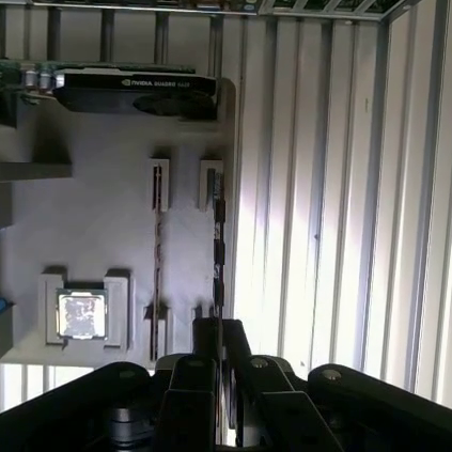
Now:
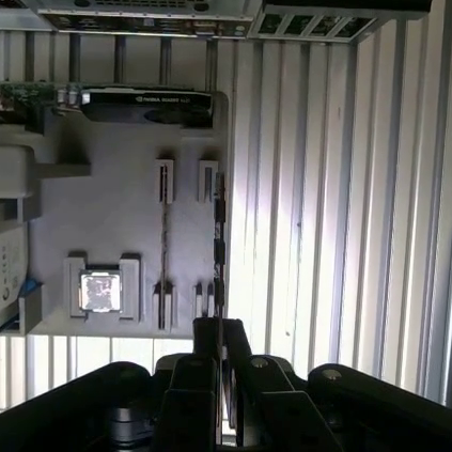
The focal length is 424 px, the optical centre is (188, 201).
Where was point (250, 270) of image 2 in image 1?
[259, 291]
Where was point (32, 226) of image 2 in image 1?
[2, 236]
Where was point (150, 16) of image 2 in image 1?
out of view
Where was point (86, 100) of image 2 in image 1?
[60, 84]
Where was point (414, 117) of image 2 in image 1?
out of view
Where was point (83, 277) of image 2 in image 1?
[61, 297]
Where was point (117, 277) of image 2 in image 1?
[101, 298]
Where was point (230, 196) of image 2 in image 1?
[236, 201]
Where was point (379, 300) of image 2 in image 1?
[411, 327]
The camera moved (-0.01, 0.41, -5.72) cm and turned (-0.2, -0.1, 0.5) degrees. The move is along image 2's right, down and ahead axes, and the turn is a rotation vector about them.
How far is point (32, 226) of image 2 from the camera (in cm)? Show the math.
Match in image 1: (2, 236)
Lens distortion: small
With the camera's turn undone = (2, 236) rotated by (0.2, 0.1, -0.5) degrees = (3, 236)
Parallax in x = 3 − 32 = -29 px
Pixels from centre = 3 − 188 = -185 px
Depth = (focal length × move right − pixels from centre × move ahead) ÷ parallax = (424 × (-0.01) − (-185) × (-5.72)) ÷ (-29) = (-4.24 − 1058.2) ÷ (-29) = -1062.44 ÷ (-29) = 36.6 cm
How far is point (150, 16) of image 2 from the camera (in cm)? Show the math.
Match in image 1: out of view, so can't triangulate
Estimated depth ≈ 30.3 cm
